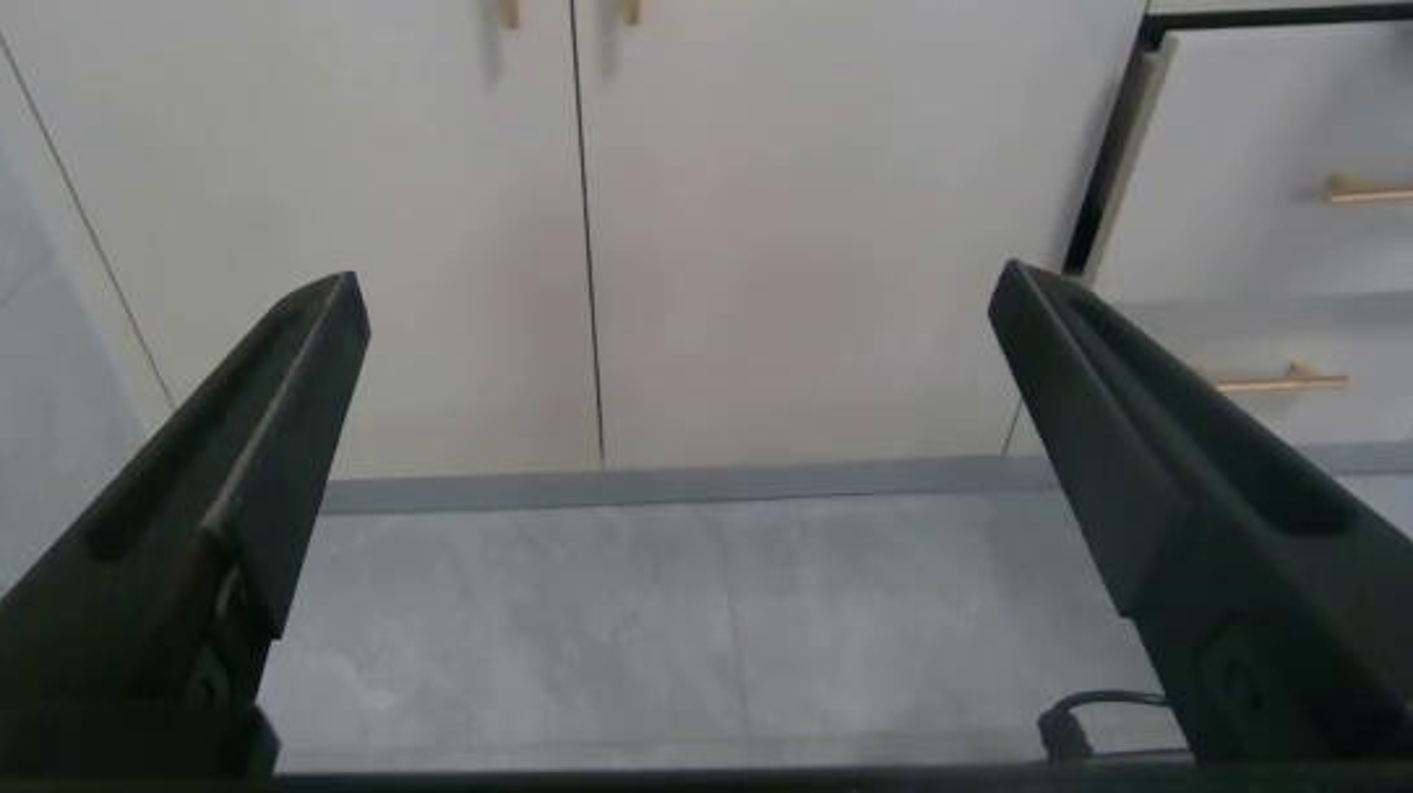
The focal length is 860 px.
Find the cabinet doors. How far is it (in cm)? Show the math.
Pixel: (559, 89)
Edges: (67, 171), (578, 146)
Size in the image = √((578 − 67)² + (171 − 146)²) = 512 px
Actual size ≈ 37.1 cm
Depth = focal length × actual size ÷ size in the image = 860 × 37.1 ÷ 512 = 62.3 cm
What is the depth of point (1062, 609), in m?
0.832
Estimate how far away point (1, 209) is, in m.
0.599
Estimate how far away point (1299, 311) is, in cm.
75.4
